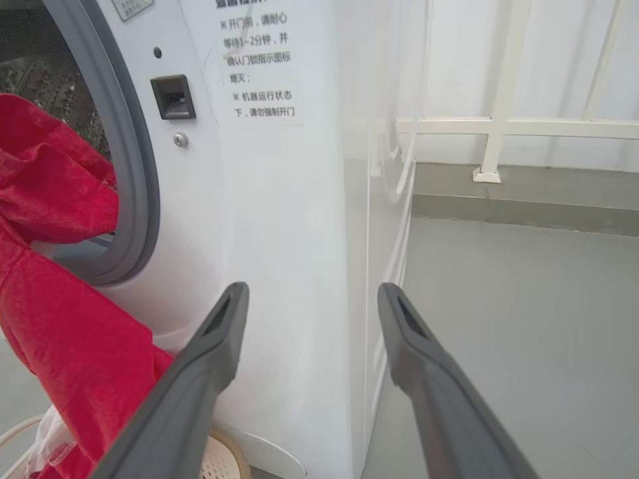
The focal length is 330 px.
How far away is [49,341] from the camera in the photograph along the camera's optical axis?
231 millimetres

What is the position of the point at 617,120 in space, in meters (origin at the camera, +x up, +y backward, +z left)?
(0.301, -0.829, -0.750)

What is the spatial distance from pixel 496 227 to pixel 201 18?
946mm

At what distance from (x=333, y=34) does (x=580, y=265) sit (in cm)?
87.9

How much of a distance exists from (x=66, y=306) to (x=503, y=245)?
2.940 feet

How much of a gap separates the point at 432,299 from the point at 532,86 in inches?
25.50

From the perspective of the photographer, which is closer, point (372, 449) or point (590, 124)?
point (372, 449)

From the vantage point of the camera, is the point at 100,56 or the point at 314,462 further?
the point at 314,462

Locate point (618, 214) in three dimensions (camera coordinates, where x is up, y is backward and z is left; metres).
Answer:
(0.062, -0.831, -0.746)

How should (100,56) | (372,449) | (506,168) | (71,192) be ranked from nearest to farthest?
(100,56) < (71,192) < (372,449) < (506,168)

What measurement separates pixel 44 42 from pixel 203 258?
50.4 cm

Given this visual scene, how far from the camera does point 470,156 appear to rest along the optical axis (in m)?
1.009

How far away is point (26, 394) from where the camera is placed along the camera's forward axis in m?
0.567

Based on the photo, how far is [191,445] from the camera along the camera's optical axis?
0.203 feet

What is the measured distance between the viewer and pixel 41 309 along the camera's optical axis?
0.224 m

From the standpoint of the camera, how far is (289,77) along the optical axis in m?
0.131

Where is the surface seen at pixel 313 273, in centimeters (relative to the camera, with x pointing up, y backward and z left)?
(-1.9, -18.7, 0.4)

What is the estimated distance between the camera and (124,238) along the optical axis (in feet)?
0.835

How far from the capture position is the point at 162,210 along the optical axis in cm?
22.8

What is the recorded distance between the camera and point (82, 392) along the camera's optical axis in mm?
246

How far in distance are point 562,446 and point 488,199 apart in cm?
61.4

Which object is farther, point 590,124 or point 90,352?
point 590,124

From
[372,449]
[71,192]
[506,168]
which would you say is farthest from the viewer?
[506,168]
